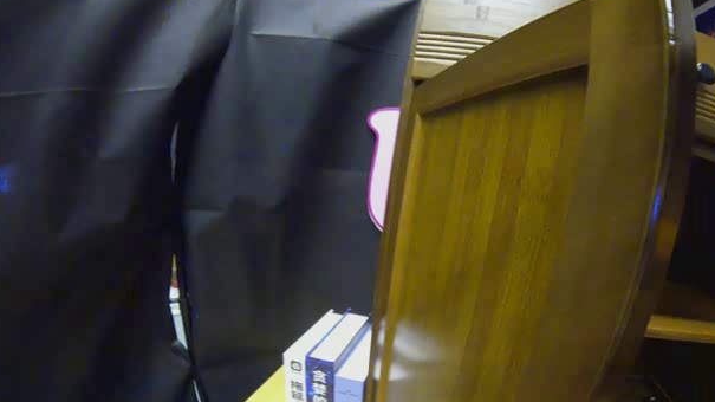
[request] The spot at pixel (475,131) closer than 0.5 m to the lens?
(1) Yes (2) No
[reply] (1) Yes
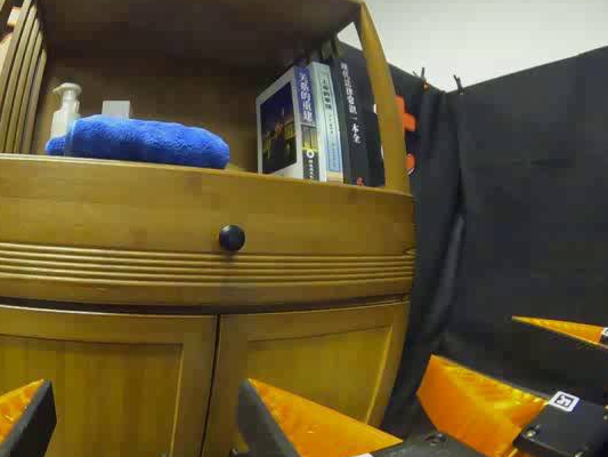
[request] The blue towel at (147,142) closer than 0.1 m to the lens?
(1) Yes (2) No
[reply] (2) No
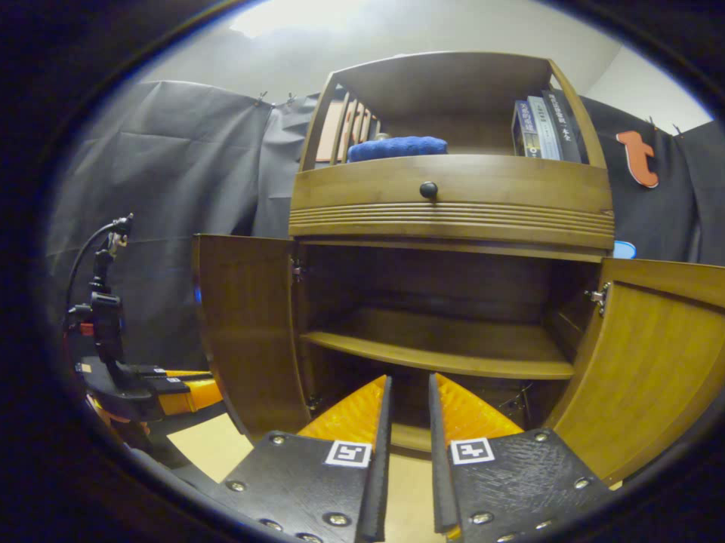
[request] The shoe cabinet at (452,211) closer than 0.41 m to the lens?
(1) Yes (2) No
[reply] (1) Yes
